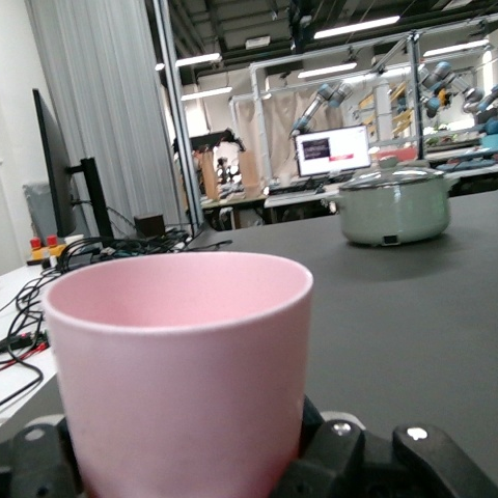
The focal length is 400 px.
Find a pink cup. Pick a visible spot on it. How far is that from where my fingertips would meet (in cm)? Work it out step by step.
Where the fingertips would meet: pixel (201, 405), depth ≈ 16.4 cm
Pink cup: pixel (181, 363), depth ≈ 8.3 cm
Forward = object depth - fingertip depth = 8.3 - 16.4 = -8.1 cm
Right of the fingertips ≈ 0.1 cm
Down from the fingertips ≈ -3.9 cm
Total distance = sqrt(forward^2 + right^2 + down^2) = sqrt((-8.1)^2 + 0.1^2 + (-3.9)^2) = 9.0 cm
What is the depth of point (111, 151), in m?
2.691
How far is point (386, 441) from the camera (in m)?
0.110
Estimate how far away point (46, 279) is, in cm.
114.7
